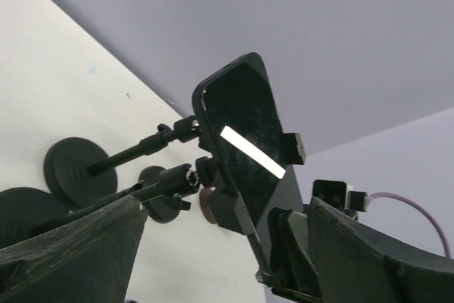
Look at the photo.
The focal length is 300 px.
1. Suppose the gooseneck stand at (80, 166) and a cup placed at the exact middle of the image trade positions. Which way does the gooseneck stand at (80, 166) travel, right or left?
Right
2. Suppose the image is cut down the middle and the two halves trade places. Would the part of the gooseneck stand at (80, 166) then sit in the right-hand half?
Yes
